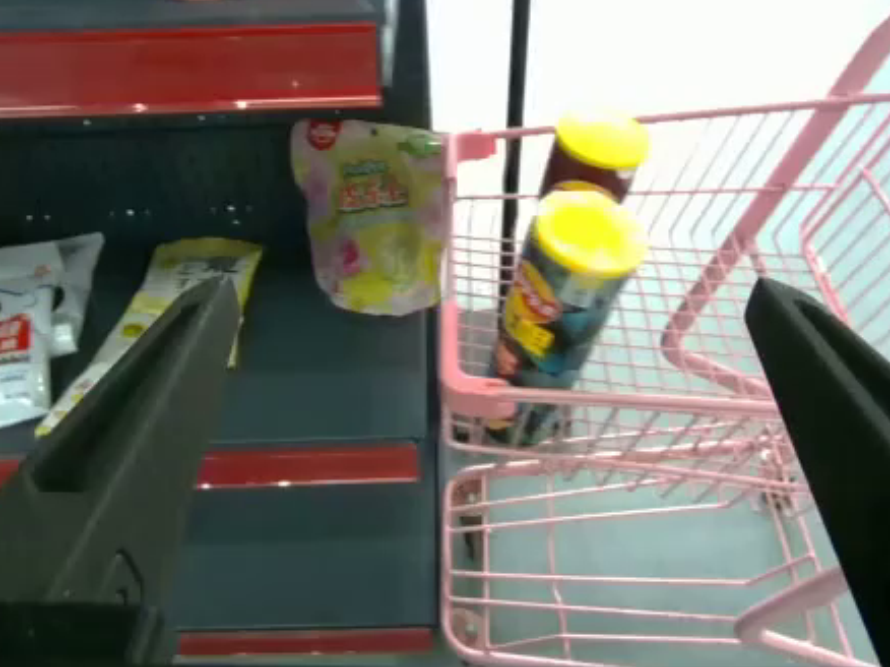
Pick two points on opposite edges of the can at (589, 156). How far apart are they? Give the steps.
Real size ≈ 6.2 cm
Endpoints: (551, 154), (642, 159)
Apparent size = √((642 − 551)² + (159 − 154)²) = 91 px
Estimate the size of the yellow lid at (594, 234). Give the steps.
Real size ≈ 6.4 cm
Endpoints: (535, 234), (643, 234)
Apparent size = 643 − 535 = 108 px
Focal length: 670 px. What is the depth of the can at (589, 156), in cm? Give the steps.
Depth = focal length × real size ÷ apparent size = 670 × 6.2 ÷ 91 = 45.6 cm
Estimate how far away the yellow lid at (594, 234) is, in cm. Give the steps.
Depth = focal length × real size ÷ apparent size = 670 × 6.4 ÷ 108 = 39.7 cm
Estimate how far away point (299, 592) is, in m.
0.934
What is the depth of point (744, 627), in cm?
64.4
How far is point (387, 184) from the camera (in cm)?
67.6
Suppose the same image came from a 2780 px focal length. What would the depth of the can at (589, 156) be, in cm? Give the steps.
Depth = focal length × real size ÷ apparent size = 2780 × 6.2 ÷ 91 = 189.4 cm
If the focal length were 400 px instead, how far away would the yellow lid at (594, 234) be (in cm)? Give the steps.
Depth = focal length × real size ÷ apparent size = 400 × 6.4 ÷ 108 = 23.7 cm
